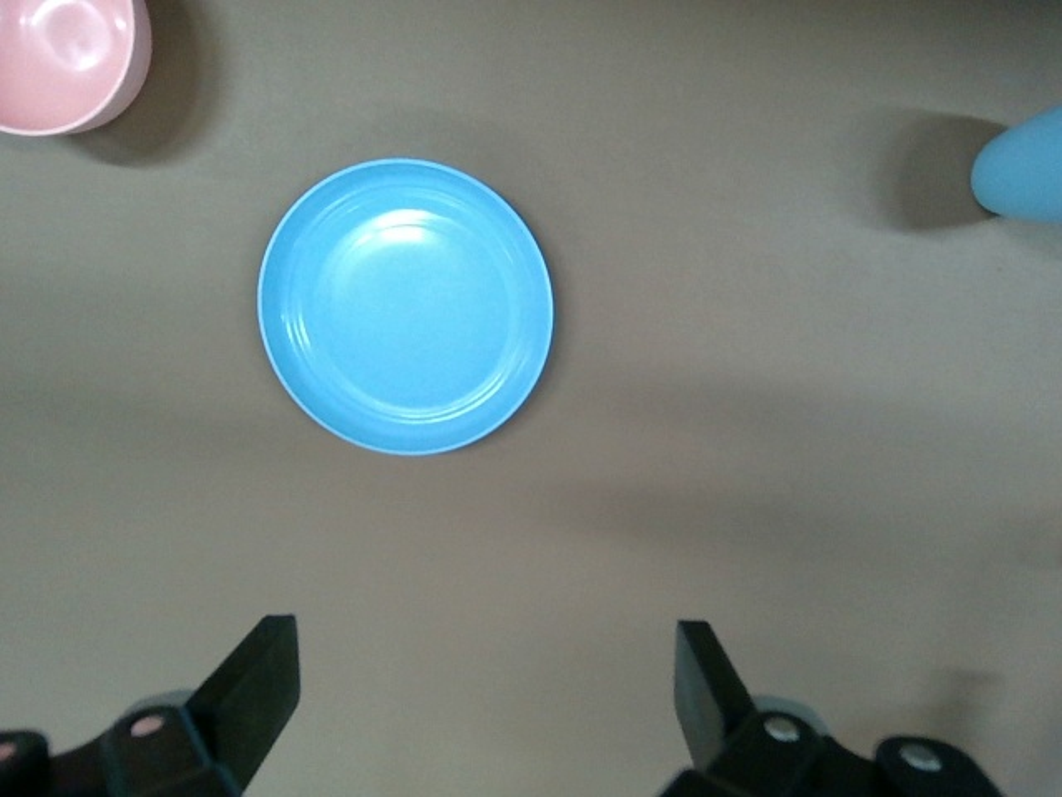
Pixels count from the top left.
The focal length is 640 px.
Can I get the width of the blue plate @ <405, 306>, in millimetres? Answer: Best guess: 202 millimetres.
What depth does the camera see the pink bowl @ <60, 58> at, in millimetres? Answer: About 406 millimetres.
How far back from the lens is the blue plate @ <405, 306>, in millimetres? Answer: 450 millimetres, roughly.
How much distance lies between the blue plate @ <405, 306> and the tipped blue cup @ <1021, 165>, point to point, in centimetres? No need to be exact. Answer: Around 40 centimetres, point to point.
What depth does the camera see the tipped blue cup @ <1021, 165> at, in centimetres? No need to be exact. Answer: Depth: 39 centimetres.
